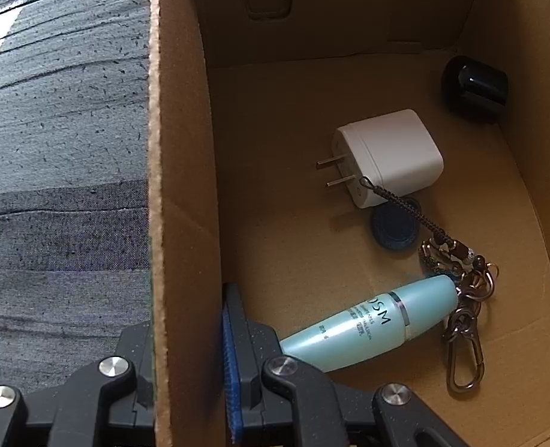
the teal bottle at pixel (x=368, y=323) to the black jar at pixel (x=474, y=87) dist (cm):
15.9
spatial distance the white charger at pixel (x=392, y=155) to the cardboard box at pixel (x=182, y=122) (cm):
11.6
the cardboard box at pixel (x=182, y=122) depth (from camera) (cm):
10.4
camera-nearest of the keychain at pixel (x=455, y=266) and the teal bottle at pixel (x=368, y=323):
teal bottle
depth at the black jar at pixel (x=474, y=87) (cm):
19.9
